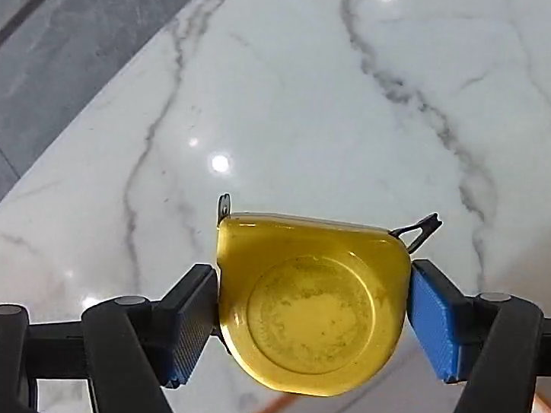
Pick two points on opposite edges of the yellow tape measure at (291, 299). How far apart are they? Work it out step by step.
Physical size ≈ 4.3 cm
Edges: (220, 289), (404, 315)
Apparent size = √((404 − 220)² + (315 − 289)²) = 186 px
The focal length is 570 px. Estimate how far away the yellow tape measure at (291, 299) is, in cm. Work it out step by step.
Distance = focal length × physical size / apparent size = 570 × 4.3 / 186 = 13.2 cm
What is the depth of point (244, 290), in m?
0.128
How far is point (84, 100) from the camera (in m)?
1.046
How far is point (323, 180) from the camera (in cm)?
34.8
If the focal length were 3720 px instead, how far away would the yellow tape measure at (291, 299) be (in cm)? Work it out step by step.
Distance = focal length × physical size / apparent size = 3720 × 4.3 / 186 = 86.0 cm
